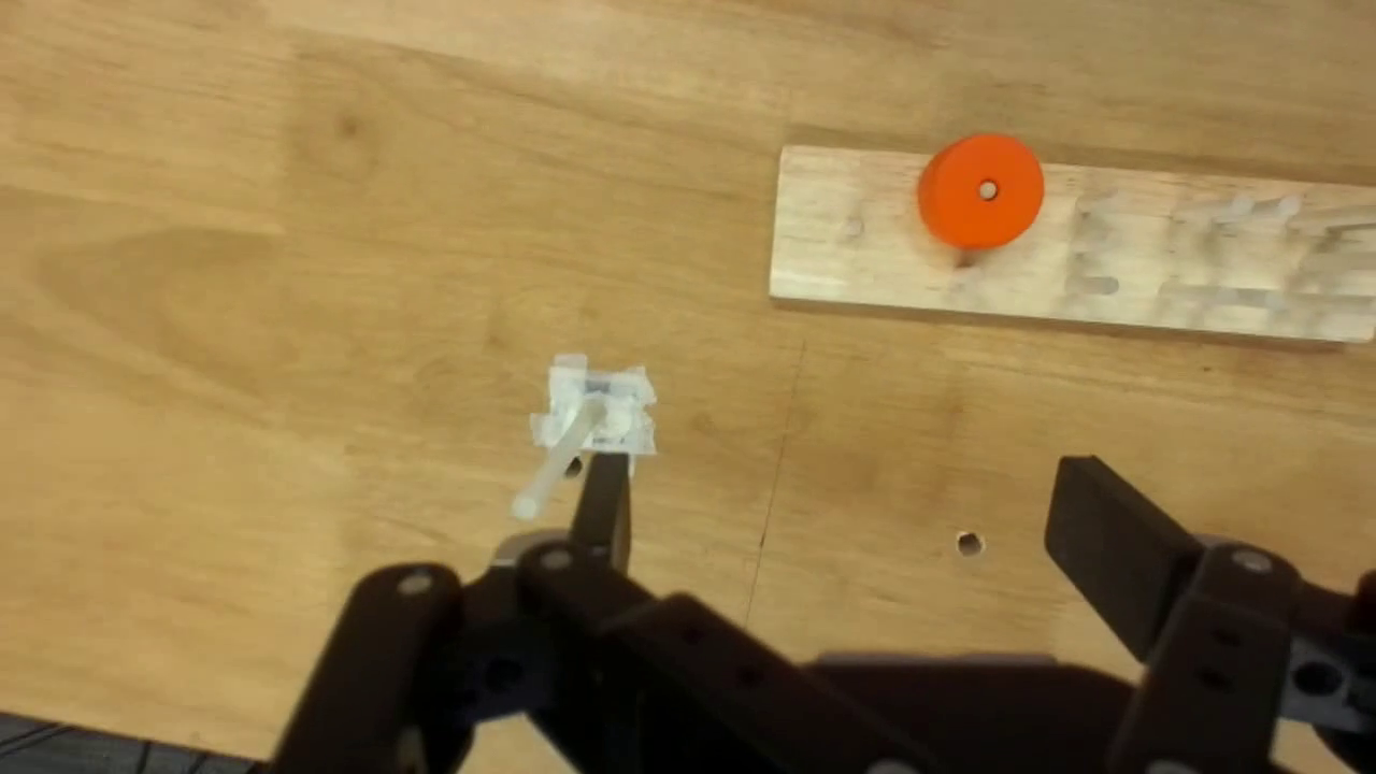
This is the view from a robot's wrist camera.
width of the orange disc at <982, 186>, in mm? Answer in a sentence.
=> The orange disc at <982, 186> is approximately 40 mm in width.
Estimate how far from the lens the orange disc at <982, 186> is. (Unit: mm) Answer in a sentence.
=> The orange disc at <982, 186> sits 255 mm from the camera.
